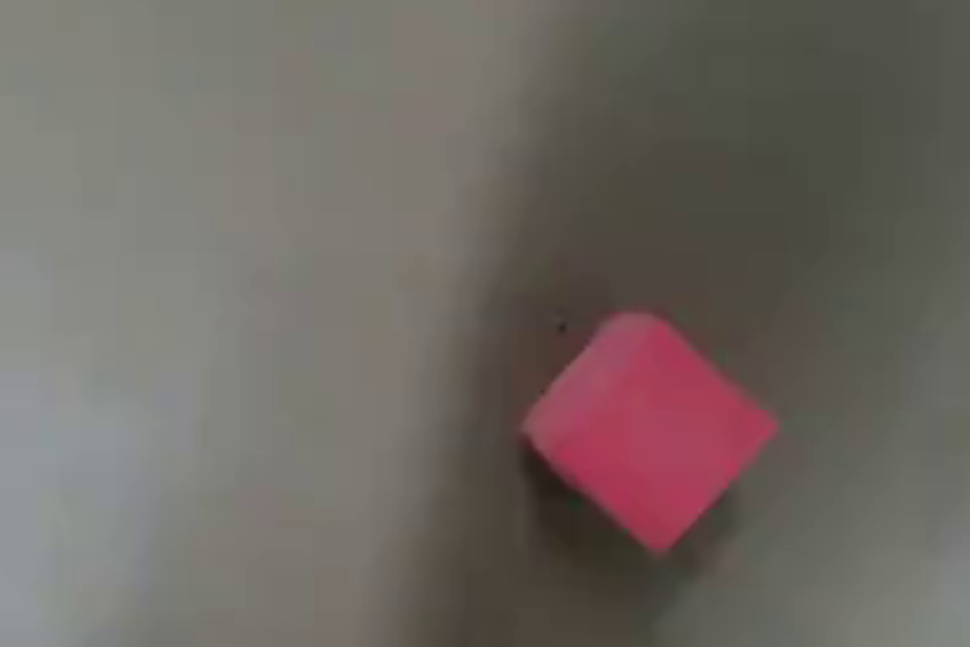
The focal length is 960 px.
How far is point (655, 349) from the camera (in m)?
0.331
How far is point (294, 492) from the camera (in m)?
0.401
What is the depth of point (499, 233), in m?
0.378
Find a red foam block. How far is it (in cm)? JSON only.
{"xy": [642, 425], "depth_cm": 33.4}
